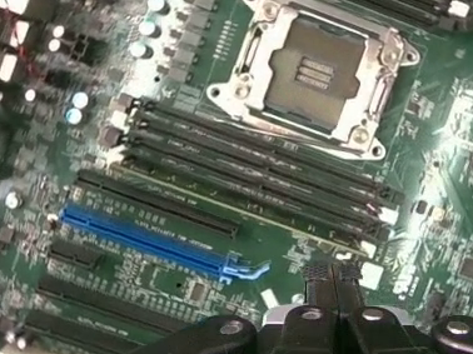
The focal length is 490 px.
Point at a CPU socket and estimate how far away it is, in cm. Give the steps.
Location: (314, 73)
Edges: (241, 48), (385, 101)
Size in the image = √((385 − 241)² + (101 − 48)²) = 153 px
Real size ≈ 8.3 cm
Distance = focal length × real size ÷ size in the image = 490 × 8.3 ÷ 153 = 26.6 cm
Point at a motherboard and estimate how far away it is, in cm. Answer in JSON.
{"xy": [259, 99], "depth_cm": 26.5}
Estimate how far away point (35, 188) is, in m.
0.265
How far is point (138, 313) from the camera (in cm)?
26.7
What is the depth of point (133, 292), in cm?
26.9
